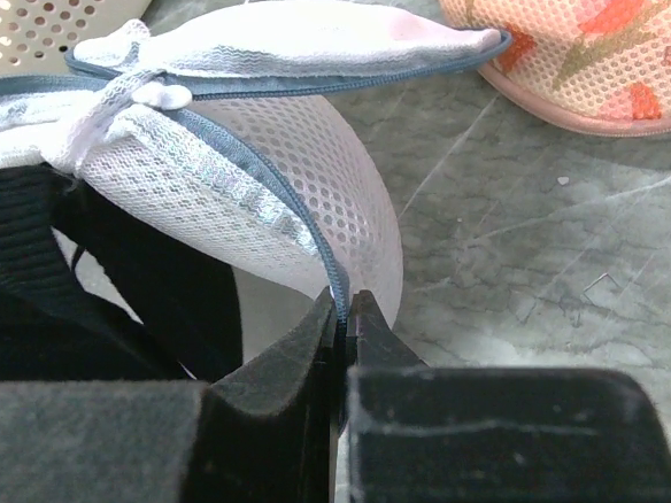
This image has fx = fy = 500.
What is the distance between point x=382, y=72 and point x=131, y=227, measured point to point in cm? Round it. About 8 cm.
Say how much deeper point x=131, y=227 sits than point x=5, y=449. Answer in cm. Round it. About 11 cm.
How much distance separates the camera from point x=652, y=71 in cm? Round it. About 16 cm.
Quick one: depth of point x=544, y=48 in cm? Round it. About 19 cm.
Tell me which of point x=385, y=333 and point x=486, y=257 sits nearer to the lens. Point x=385, y=333.
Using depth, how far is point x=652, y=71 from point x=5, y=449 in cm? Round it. About 20 cm.
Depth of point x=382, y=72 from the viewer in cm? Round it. About 13 cm.
